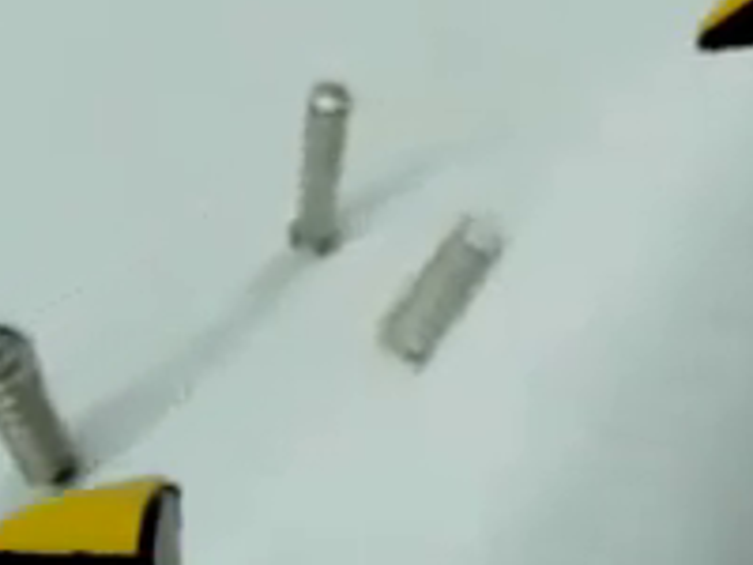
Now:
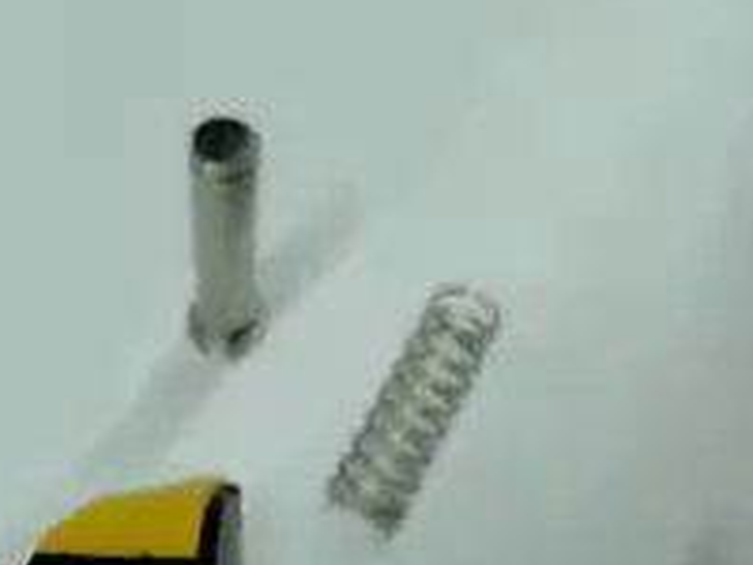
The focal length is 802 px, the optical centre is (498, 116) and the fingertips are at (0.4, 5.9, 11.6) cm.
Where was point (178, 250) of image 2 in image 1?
[282, 193]
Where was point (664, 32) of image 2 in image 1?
[656, 57]
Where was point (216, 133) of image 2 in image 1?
[328, 91]
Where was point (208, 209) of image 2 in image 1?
[317, 144]
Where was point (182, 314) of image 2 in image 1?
[283, 231]
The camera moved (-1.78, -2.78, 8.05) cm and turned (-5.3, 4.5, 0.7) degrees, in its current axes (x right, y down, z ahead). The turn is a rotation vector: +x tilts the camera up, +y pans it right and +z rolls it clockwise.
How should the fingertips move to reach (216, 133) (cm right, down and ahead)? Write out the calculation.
In image 1: (328, 91)
Lens distortion: small
With the camera's turn undone = (328, 91) rotated by (5.3, -4.5, -0.7) degrees = (259, 18)
Disparity in y = 18 - 133 = -115 px
Pixels from centre = 18 - 116 = -98 px
Depth = (focal length · move down - pixels from centre · move ahead) / disparity = (802 · (-2.78) - (-98) · 8.05) / (-115) = (-2229.56 - (-788.9)) / (-115) = -1440.66 / (-115) = 12.5 cm
Right of the camera ≈ -4.6 cm
Down from the camera ≈ 0.3 cm
Offset = (right, down, depth) - fingertips = (-4.6, 0.3, 12.5) - (0.4, 5.9, 11.6) = (-5.0, -5.6, 0.9) cm
Would the fingertips close on that exact spot? no
